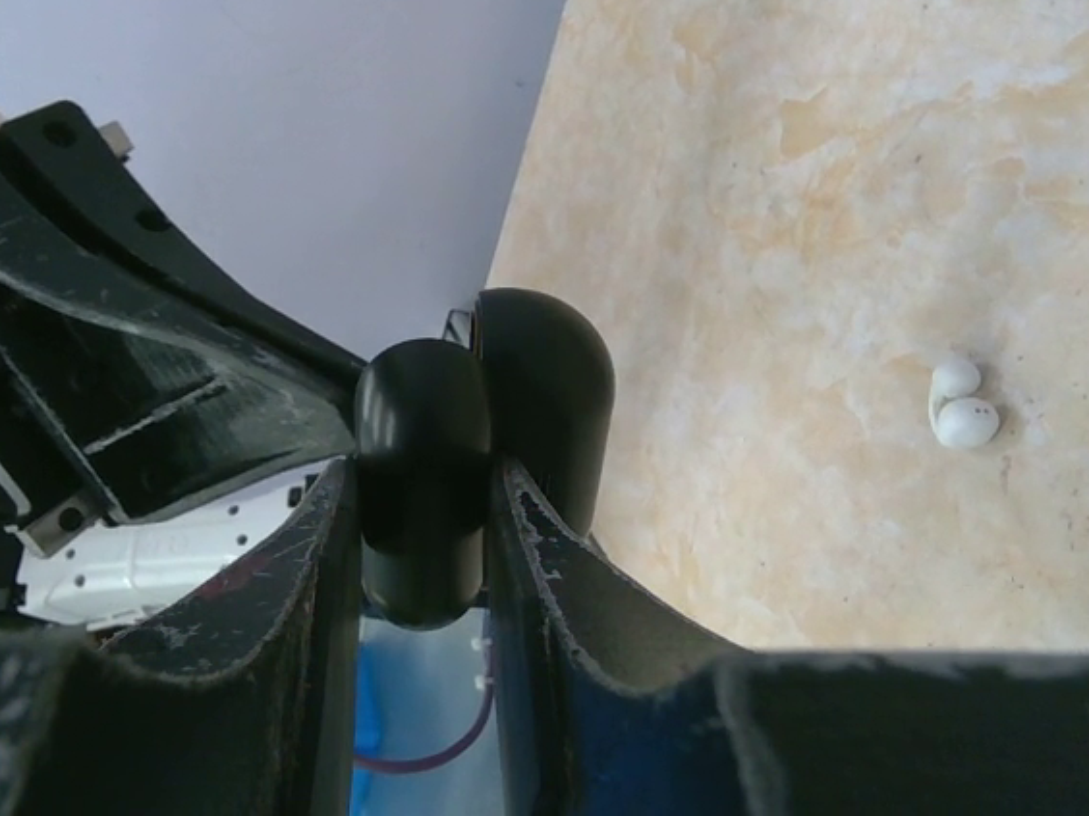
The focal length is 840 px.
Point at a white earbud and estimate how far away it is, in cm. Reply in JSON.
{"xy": [962, 415], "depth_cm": 24.9}
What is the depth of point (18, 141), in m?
0.20
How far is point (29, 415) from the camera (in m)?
0.21
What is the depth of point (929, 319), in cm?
28.1
